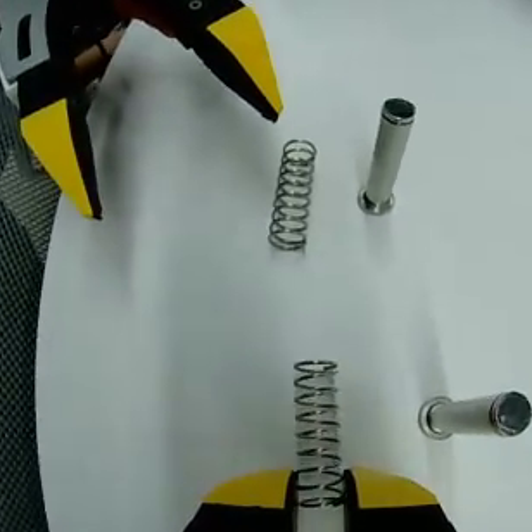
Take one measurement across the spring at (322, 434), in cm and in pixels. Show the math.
Real span ≈ 1.6 cm
Edge pixels: (296, 434), (339, 434)
Span in pixels = 339 − 296 = 43 px
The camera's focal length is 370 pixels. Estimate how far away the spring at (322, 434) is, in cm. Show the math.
Distance from the camera = focal length × real span / span in pixels = 370 × 1.6 / 43 = 13.8 cm
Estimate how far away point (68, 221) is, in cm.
16.5
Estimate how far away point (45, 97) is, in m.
0.091
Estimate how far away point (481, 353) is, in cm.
14.0
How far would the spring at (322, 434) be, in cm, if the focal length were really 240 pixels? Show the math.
Distance from the camera = focal length × real span / span in pixels = 240 × 1.6 / 43 = 8.9 cm
